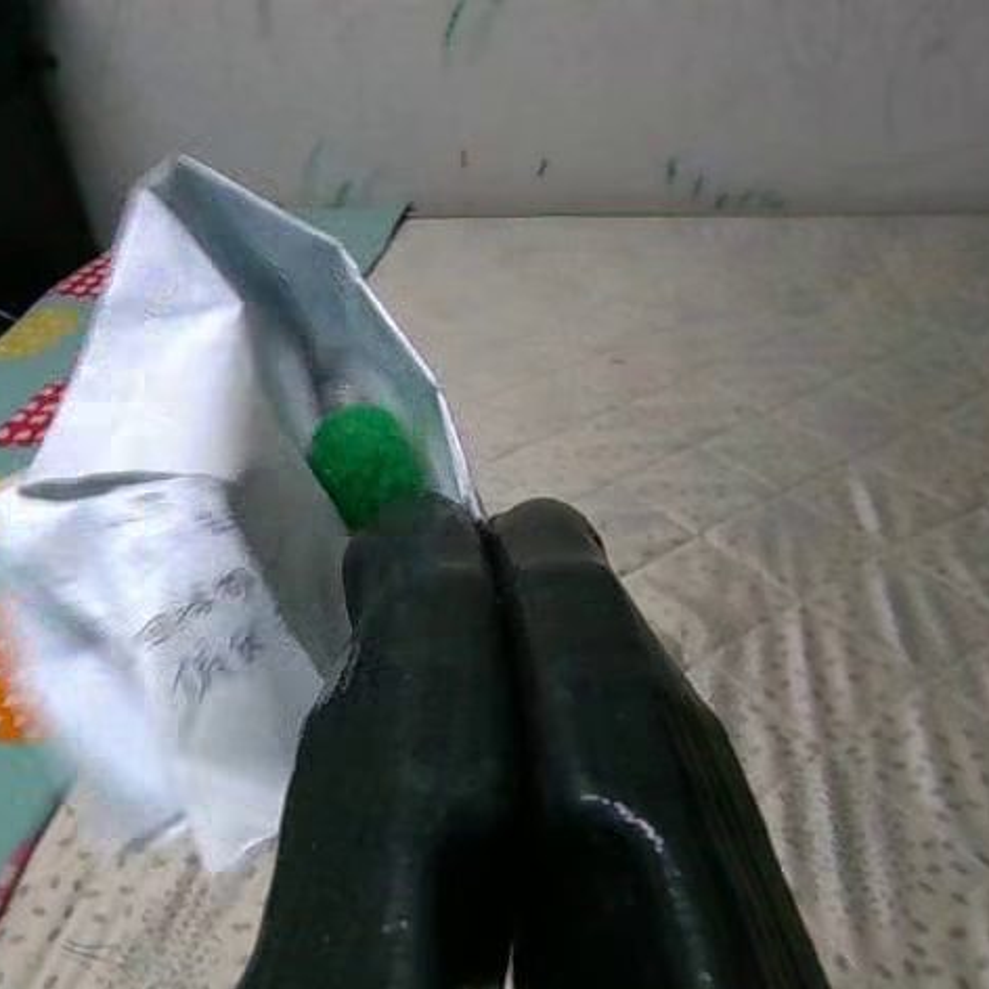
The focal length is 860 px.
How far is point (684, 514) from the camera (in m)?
0.691
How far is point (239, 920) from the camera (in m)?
0.467
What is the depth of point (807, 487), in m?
0.703
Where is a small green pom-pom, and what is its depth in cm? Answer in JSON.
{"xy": [363, 455], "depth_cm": 12.1}
